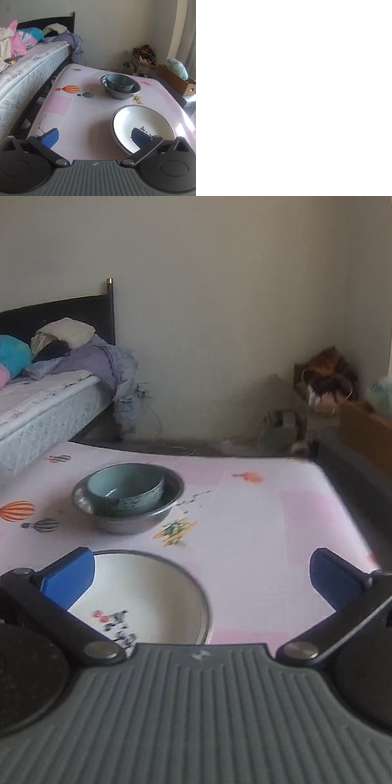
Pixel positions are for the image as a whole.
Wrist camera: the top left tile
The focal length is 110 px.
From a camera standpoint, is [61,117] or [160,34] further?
[160,34]

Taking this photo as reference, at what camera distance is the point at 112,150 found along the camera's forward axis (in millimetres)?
253

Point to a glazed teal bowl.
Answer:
(119, 83)

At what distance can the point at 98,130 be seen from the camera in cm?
30.2

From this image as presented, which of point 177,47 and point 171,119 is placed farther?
point 177,47

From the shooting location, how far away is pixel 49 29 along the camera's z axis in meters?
1.393

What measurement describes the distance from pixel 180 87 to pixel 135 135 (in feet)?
2.964

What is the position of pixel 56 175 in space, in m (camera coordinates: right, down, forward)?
(-0.021, 0.040, 0.045)

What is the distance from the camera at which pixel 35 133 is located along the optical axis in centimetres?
25.4

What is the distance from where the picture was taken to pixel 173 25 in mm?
982

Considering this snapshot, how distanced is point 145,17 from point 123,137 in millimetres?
1984

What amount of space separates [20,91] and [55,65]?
638 millimetres

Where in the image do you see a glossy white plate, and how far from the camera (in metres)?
(142, 124), 0.317 metres

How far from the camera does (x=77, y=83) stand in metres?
0.489

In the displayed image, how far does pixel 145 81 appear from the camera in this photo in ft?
2.062

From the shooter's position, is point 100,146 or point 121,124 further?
point 121,124

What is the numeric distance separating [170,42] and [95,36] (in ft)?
3.830

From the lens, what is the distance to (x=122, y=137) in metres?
0.274

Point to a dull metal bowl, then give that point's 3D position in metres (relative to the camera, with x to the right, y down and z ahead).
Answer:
(119, 95), at (0.078, -0.010, 0.414)

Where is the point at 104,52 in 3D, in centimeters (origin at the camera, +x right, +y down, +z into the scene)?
(10.9, -78.0, 181.5)
